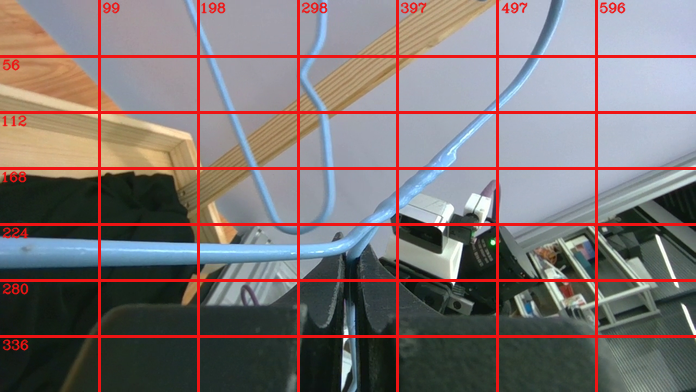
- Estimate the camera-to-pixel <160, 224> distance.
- Around 455 mm
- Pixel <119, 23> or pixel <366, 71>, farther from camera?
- Pixel <119, 23>
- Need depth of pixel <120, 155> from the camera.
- Around 524 mm
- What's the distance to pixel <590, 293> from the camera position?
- Around 3680 mm
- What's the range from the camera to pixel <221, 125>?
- Around 603 mm
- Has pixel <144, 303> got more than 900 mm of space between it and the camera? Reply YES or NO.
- NO
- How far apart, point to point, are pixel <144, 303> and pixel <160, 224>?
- Around 100 mm
